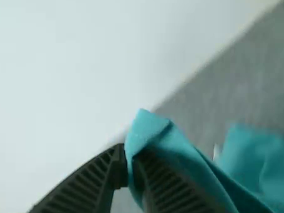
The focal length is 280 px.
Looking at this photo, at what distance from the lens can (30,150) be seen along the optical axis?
0.567 meters

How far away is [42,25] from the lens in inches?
18.16

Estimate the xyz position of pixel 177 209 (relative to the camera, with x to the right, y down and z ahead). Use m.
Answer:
(0.011, 0.033, 0.090)

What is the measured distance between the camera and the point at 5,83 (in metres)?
0.491

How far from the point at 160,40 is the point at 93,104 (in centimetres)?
18.3

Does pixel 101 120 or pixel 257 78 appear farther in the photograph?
pixel 101 120

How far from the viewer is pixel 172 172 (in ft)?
0.356

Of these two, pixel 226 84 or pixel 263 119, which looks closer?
pixel 263 119

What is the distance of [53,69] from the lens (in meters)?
0.510

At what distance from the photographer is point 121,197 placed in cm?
50.5

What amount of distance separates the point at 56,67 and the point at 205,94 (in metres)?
0.281

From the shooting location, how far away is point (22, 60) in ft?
1.586

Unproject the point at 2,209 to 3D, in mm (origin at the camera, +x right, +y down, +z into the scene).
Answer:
(-304, 224, 624)

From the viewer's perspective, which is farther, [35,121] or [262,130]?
[35,121]

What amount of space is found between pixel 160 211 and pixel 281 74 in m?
0.449

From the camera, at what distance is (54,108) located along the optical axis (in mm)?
545

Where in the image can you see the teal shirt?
(257,171)

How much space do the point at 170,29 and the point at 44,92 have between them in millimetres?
267
